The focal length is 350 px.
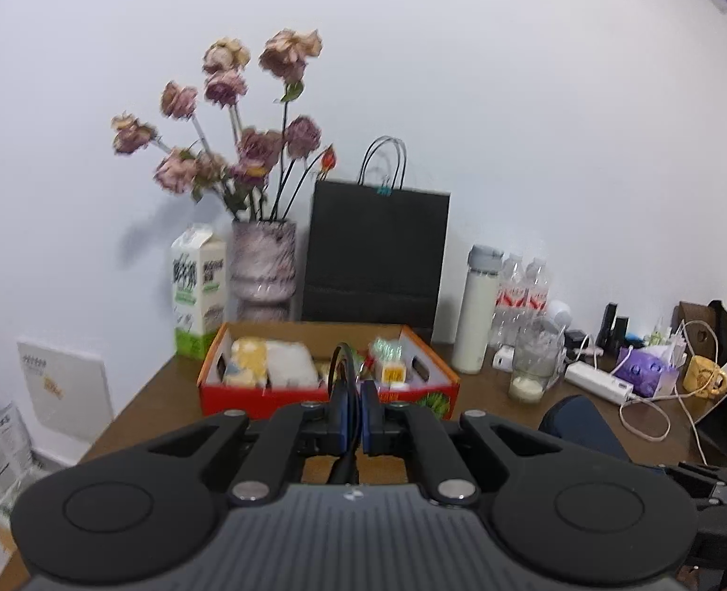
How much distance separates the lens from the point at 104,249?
703 mm

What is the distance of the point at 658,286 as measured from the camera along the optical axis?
83.0 cm

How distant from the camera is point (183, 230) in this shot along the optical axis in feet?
2.337

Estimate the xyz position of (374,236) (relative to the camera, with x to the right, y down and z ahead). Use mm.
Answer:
(20, -108, 641)

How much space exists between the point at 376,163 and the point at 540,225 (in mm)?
415

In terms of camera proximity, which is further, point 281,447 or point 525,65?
point 525,65

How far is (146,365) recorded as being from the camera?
0.783m

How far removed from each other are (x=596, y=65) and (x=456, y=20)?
0.428m

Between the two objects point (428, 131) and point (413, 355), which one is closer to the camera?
point (413, 355)

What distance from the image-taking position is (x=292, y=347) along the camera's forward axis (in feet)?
1.708

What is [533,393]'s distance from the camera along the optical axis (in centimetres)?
52.8

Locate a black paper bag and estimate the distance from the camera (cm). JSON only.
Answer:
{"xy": [376, 259], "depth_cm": 64.8}

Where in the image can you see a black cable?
(348,366)

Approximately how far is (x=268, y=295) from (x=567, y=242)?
2.348 feet

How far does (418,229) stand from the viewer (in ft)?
2.084

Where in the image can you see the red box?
[321,394]

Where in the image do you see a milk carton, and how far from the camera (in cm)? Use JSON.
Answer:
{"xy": [199, 292], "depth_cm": 53.9}

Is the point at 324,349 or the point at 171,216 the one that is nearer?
the point at 324,349

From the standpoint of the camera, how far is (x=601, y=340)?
32.65 inches

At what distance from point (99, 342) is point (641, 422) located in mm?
1268

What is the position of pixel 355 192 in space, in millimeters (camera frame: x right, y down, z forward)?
(-14, -189, 627)
